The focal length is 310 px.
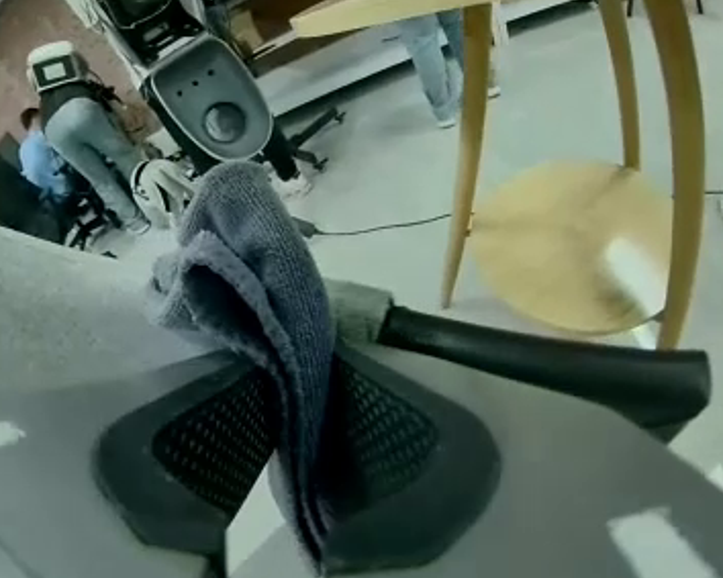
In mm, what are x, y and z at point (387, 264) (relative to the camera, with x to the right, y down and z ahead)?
(80, -74, 981)

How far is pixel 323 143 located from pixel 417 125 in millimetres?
511

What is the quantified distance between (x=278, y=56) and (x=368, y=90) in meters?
0.912

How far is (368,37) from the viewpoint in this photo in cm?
183.3

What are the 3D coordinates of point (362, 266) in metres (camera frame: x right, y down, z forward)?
(0.004, -0.070, 1.007)

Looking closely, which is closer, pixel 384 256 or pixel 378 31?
pixel 384 256

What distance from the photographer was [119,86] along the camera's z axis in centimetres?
184.5

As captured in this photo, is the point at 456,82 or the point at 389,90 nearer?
the point at 456,82

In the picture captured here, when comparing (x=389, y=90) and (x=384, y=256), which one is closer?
(x=384, y=256)

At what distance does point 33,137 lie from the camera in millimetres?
1320

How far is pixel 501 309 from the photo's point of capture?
2.518 feet

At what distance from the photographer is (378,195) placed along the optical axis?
3.821 ft

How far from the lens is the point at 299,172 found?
1.295m

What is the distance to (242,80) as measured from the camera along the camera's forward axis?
82.4cm

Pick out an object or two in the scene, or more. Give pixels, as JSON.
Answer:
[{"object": "black armrest", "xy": [538, 374]}]

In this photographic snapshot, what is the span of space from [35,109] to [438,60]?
2907mm

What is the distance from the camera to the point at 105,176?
4.474 ft

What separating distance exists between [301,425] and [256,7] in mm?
2543
